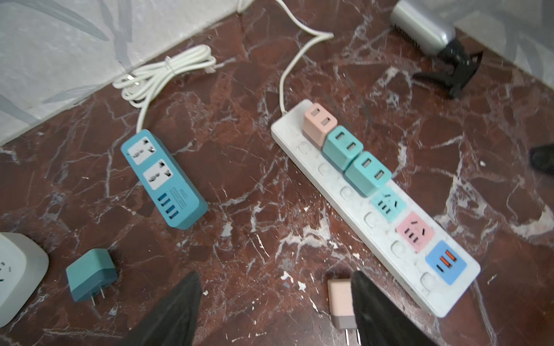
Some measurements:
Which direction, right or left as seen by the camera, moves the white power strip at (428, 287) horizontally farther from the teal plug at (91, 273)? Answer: Right
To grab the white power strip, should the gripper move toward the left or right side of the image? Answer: Right
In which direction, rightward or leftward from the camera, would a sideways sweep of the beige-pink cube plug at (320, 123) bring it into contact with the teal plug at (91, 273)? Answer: Leftward
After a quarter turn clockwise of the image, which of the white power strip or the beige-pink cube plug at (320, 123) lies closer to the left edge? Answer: The white power strip
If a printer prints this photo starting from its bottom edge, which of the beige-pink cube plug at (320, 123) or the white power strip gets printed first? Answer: The white power strip
